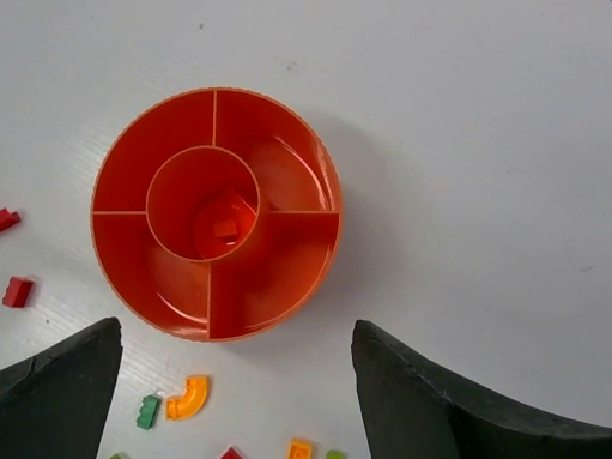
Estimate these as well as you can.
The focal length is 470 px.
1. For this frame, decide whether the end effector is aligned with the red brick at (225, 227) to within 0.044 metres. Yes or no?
No
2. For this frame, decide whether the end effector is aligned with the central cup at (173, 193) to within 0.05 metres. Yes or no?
No
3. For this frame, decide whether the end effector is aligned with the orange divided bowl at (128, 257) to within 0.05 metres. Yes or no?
No
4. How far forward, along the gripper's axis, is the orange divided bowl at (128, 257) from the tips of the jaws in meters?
0.121
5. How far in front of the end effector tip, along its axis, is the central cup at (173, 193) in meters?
0.131
